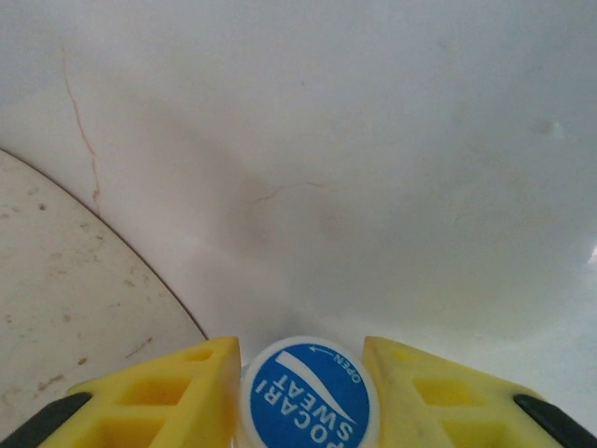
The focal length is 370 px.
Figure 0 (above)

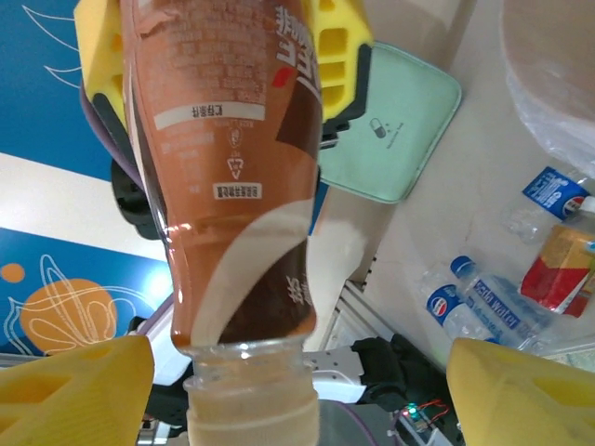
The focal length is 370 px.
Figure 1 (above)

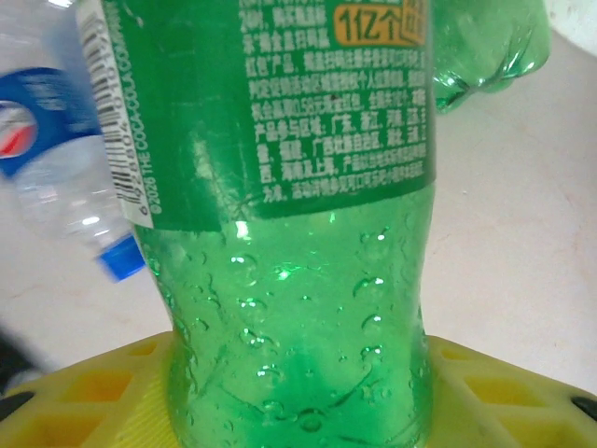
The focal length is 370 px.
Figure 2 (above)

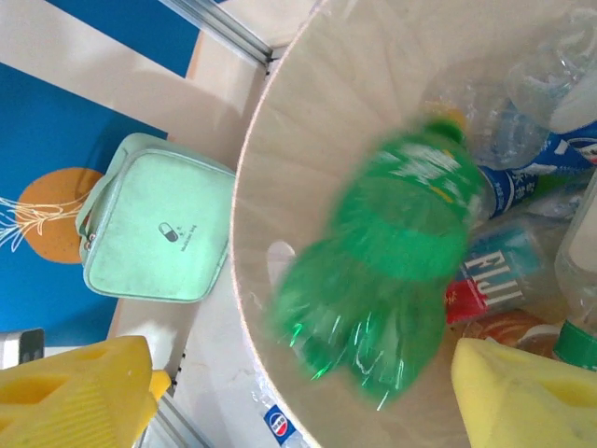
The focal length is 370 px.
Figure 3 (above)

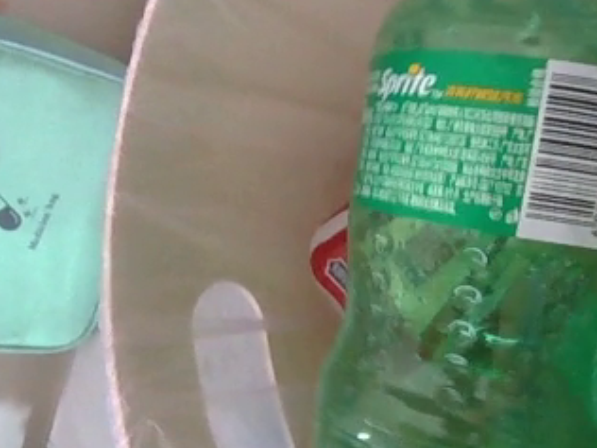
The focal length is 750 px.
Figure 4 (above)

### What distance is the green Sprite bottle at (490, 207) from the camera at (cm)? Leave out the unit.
13.5

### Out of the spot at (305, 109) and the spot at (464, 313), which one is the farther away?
spot at (305, 109)

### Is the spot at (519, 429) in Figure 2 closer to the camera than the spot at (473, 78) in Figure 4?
Yep

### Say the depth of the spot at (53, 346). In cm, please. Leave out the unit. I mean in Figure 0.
11.8

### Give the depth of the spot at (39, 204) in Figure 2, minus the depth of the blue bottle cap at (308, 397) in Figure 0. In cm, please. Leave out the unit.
11.2

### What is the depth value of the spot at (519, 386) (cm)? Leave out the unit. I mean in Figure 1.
6.6

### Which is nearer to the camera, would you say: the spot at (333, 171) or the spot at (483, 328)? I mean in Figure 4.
spot at (483, 328)

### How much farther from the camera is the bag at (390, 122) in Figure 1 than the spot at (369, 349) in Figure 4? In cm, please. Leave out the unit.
49.9

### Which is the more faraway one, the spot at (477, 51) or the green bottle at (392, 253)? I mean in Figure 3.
spot at (477, 51)

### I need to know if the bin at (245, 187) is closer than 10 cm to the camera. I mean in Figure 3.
Nope

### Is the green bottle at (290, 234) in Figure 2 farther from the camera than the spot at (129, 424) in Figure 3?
Nope

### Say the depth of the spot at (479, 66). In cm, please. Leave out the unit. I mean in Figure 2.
14.6

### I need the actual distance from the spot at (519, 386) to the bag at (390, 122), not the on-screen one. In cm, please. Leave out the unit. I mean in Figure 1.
63.3

